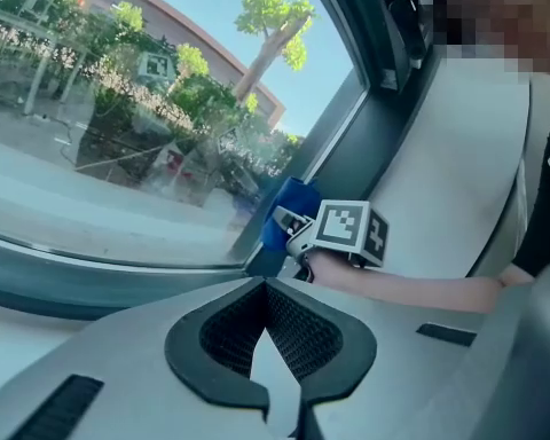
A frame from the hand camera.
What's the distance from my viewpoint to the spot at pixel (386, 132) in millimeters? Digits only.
321
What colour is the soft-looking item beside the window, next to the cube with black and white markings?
It is blue.
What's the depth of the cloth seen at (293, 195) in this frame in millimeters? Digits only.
323
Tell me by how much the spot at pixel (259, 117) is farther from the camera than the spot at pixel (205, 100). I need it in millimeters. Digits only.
72
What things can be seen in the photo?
Window, plants, tree, blue item, marker cube, person's arm, gripper
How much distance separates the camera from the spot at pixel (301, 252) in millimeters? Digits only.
233
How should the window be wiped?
Gently, with a soft cloth kept flat against the glass
